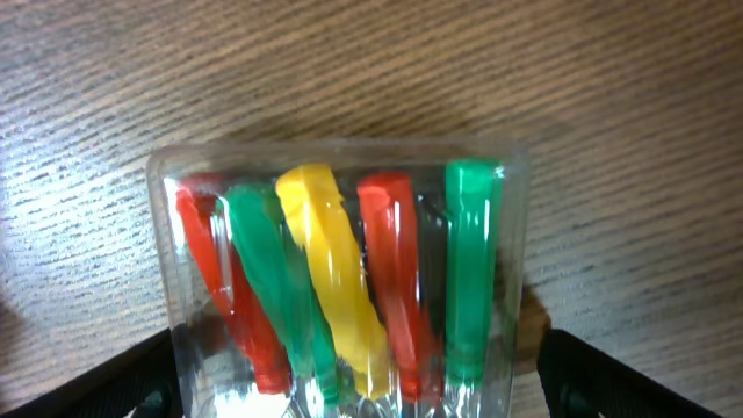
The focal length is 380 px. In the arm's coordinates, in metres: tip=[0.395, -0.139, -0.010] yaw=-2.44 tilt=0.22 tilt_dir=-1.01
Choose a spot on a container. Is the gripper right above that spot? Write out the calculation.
Container: at (341, 242)
Where the gripper would land: (367, 345)
Error right in the picture ≈ -0.005 m
Error up in the picture ≈ 0.033 m
Picture right, in the arm's axes = (cos(yaw), sin(yaw)) = (cos(-2.44), sin(-2.44)) = (-0.764, -0.645)
Picture up, in the arm's axes = (-sin(yaw), cos(yaw)) = (0.645, -0.764)
Move = error right * picture right + error up * picture up = -0.005 * (-0.764, -0.645) + 0.033 * (0.645, -0.764) = (0.025, -0.022) m
Target = tip + move = (0.395, -0.139) + (0.025, -0.022) = (0.420, -0.161) m
Length of the move = sqrt(0.025^2 + (-0.022)^2) = 0.033 m
Lined up (within 0.02 m)? 0.033 >= 0.02, so no
